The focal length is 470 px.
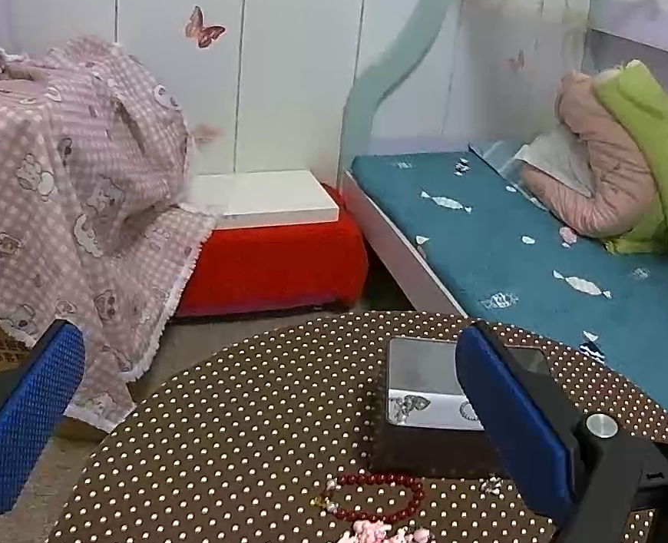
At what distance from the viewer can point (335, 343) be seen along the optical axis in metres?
0.470

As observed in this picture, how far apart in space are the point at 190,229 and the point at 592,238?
121.3 centimetres

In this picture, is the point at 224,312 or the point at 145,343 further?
the point at 224,312

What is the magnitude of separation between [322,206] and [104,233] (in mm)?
676

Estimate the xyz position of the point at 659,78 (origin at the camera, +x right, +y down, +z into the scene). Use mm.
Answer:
(1309, -665, 1410)

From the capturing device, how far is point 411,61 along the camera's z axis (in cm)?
151.2

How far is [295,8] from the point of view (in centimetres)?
130.7

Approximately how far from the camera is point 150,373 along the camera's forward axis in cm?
126.0

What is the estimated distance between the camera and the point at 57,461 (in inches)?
37.29

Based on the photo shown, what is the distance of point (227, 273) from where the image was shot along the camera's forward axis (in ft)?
4.409

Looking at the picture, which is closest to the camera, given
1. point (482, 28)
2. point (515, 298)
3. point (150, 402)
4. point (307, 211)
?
point (150, 402)

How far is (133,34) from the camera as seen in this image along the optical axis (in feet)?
3.903

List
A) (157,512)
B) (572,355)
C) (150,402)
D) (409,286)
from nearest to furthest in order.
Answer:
1. (157,512)
2. (150,402)
3. (572,355)
4. (409,286)

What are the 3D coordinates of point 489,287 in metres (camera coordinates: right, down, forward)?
(0.367, 0.046, 1.074)

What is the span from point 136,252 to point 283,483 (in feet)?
3.270

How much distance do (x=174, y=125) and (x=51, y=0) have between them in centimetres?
58.3

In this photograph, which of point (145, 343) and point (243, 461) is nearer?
point (243, 461)

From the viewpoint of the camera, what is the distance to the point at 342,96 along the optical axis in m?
1.527

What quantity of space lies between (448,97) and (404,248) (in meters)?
0.735

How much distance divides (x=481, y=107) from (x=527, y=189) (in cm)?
40.2

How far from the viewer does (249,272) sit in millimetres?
1369

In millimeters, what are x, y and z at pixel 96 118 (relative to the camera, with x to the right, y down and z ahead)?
(-470, -295, 815)

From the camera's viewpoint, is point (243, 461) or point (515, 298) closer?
point (243, 461)
